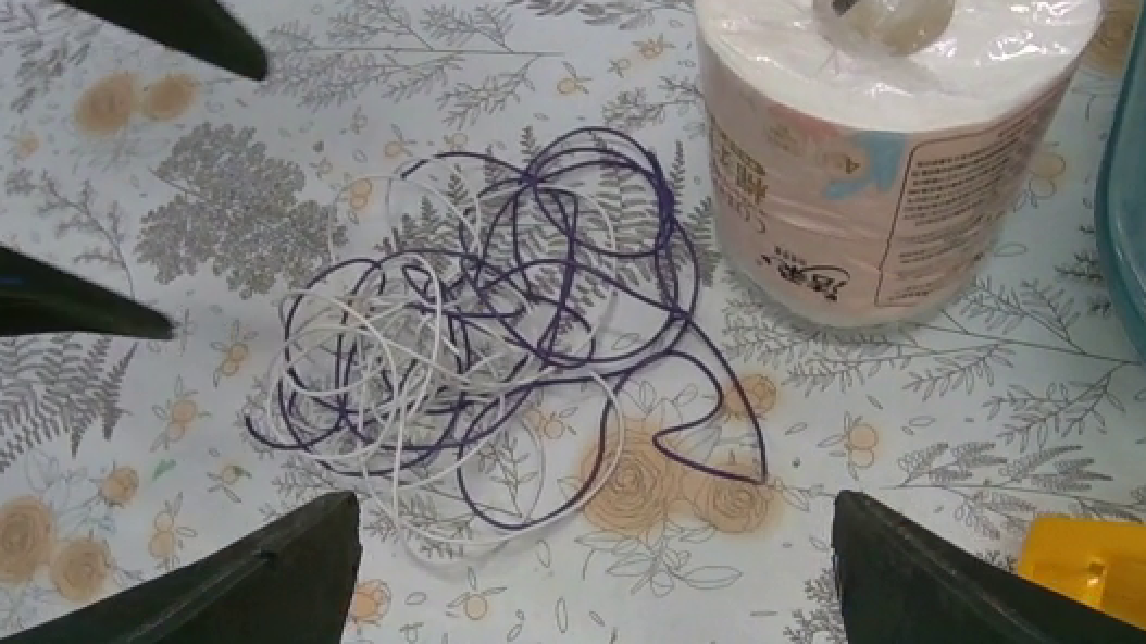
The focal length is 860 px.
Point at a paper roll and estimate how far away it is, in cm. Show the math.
Pixel: (897, 22)
Edges: (696, 2), (1027, 158)
Apparent size = sqrt((1027 - 696)^2 + (158 - 2)^2) = 366 px
Real size: about 10.6 cm
Distance = focal length * real size / apparent size = 860 * 10.6 / 366 = 24.9 cm
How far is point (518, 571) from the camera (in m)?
0.332
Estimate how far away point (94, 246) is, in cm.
43.6
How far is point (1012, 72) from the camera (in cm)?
22.3
